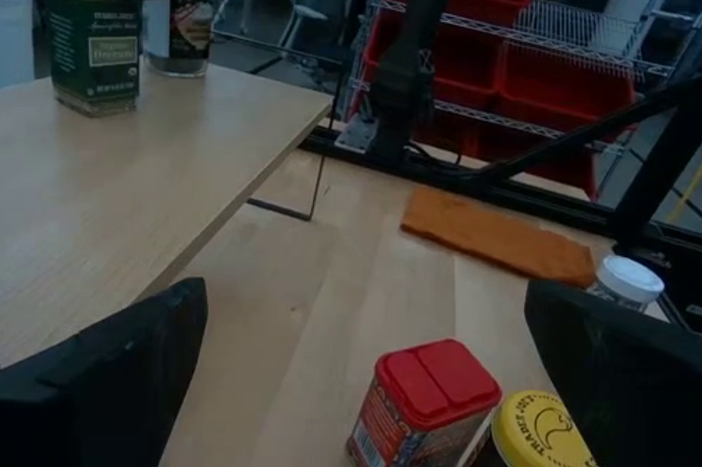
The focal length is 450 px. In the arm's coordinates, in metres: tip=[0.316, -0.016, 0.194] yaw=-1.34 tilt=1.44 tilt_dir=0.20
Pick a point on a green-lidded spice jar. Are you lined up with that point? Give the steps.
Green-lidded spice jar: at (92, 10)
Where the gripper would land, going straight down: (320, 438)
Gap right in the picture ≈ -0.160 m
Gap up in the picture ≈ 0.201 m
Picture right, in the arm's axes = (cos(yaw), sin(yaw)) = (cos(-1.34), sin(-1.34)) = (0.229, -0.973)
Picture up, in the arm's axes = (-sin(yaw), cos(yaw)) = (0.973, 0.229)
Move = gap right · picture right + gap up · picture up = -0.160 · (0.229, -0.973) + 0.201 · (0.973, 0.229) = (0.159, 0.202) m
Target = tip + move = (0.316, -0.016) + (0.159, 0.202) = (0.475, 0.186) m
Length of the move = √(0.159² + 0.202²) = 0.257 m
Lined up (within 0.02 m)? 0.257 ≥ 0.02, so no
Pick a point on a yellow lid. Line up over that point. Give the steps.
Yellow lid: at (540, 441)
Where the gripper would land, going straight down: (320, 438)
Gap right in the picture ≈ 0.104 m
Gap up in the picture ≈ 0.040 m
Picture right, in the arm's axes = (cos(yaw), sin(yaw)) = (cos(-1.34), sin(-1.34)) = (0.229, -0.973)
Picture up, in the arm's axes = (-sin(yaw), cos(yaw)) = (0.973, 0.229)
Move = gap right · picture right + gap up · picture up = 0.104 · (0.229, -0.973) + 0.040 · (0.973, 0.229) = (0.063, -0.092) m
Target = tip + move = (0.316, -0.016) + (0.063, -0.092) = (0.379, -0.108) m
Length of the move = √(0.063² + (-0.092)²) = 0.112 m
Already lined up (within 0.02 m)? 0.112 ≥ 0.02, so no
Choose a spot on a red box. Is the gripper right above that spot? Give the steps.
Red box: at (434, 392)
Where the gripper would land, going straight down: (320, 438)
Gap right in the picture ≈ 0.074 m
Gap up in the picture ≈ 0.083 m
Picture right, in the arm's axes = (cos(yaw), sin(yaw)) = (cos(-1.34), sin(-1.34)) = (0.229, -0.973)
Picture up, in the arm's axes = (-sin(yaw), cos(yaw)) = (0.973, 0.229)
Move = gap right · picture right + gap up · picture up = 0.074 · (0.229, -0.973) + 0.083 · (0.973, 0.229) = (0.098, -0.053) m
Target = tip + move = (0.316, -0.016) + (0.098, -0.053) = (0.414, -0.069) m
Length of the move = √(0.098² + (-0.053)²) = 0.111 m
Lined up (within 0.02 m)? 0.111 ≥ 0.02, so no
